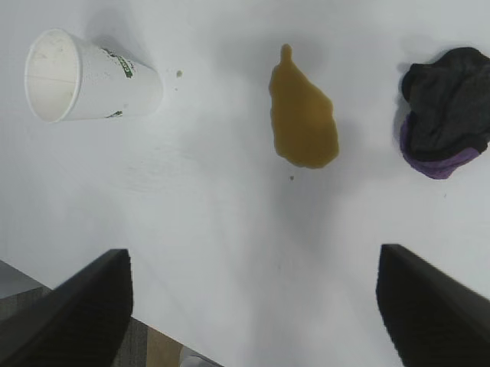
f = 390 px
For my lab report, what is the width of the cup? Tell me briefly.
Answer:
The cup: about 2.6 inches.
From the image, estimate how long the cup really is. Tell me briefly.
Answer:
Maybe 4.7 inches.
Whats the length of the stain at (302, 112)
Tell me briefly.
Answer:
About 3.6 inches, I think.
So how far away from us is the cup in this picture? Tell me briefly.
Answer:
It's about 12.4 inches away.
